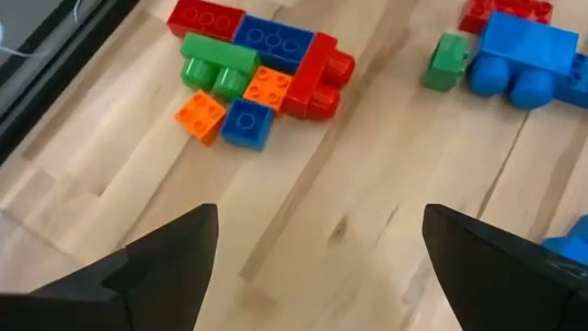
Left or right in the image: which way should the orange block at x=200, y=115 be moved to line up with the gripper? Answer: Right
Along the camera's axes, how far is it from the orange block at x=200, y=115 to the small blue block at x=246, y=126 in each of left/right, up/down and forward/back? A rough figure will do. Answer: Right: 37 mm, then down: 9 mm, then back: 5 mm
